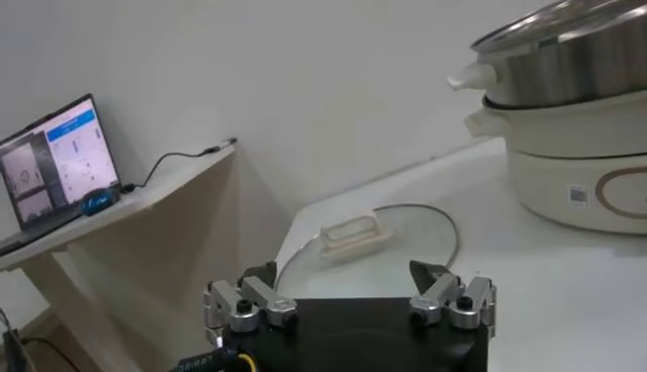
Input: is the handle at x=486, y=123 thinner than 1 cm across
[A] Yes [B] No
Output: [B]
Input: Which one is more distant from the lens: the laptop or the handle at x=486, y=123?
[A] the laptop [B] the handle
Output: [A]
